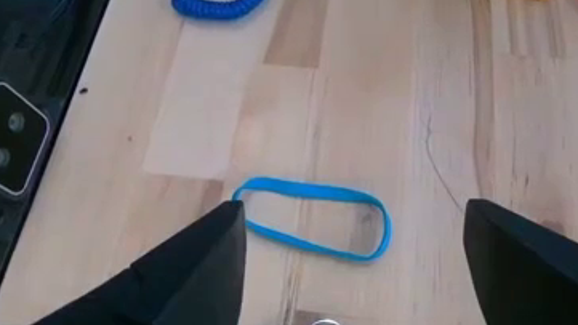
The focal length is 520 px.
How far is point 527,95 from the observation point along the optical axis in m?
0.264

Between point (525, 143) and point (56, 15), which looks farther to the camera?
point (56, 15)

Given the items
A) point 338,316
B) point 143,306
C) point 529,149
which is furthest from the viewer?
point 529,149

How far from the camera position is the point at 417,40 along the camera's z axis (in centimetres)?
28.4

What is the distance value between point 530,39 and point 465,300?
14.9 cm

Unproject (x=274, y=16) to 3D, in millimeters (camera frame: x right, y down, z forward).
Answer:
(-8, -85, 300)

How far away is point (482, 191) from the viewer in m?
0.247

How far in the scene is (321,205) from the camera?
0.827 ft

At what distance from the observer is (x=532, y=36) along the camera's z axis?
0.913 feet

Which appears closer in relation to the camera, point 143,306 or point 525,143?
point 143,306

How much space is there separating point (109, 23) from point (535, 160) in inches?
9.82

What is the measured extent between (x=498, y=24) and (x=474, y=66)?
33 millimetres

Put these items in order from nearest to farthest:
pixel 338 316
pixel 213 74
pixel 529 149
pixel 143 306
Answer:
pixel 143 306 < pixel 338 316 < pixel 529 149 < pixel 213 74

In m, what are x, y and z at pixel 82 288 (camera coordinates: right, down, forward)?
(-0.095, 0.058, 0.248)

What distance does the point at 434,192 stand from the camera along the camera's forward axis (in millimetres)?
249

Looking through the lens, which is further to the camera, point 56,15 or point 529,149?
point 56,15

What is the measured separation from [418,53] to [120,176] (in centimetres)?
17.1

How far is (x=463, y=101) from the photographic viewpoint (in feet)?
0.874

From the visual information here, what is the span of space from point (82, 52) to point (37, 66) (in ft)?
0.107

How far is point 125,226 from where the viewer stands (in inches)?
10.16

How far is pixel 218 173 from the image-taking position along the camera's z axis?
26.4cm

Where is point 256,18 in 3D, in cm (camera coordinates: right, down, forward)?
(-1.8, -8.4, 30.1)

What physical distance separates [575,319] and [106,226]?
0.229 m
